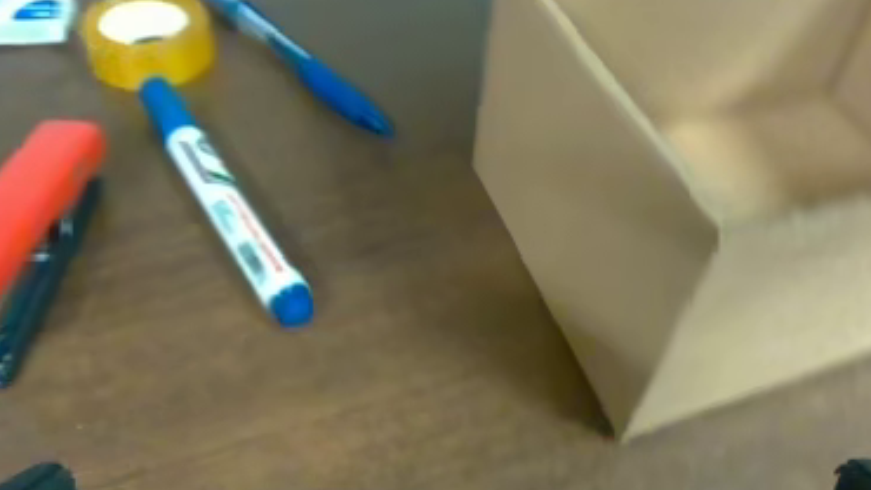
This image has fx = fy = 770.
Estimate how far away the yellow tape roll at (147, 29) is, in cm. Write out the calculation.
Actual size ≈ 5.4 cm
Edges: (85, 48), (211, 30)
Apparent size = √((211 − 85)² + (48 − 30)²) = 127 px
Distance from the camera = focal length × actual size / apparent size = 770 × 5.4 / 127 = 32.7 cm
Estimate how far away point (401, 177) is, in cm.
31.9
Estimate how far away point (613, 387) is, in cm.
24.5
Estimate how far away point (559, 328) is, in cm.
27.6
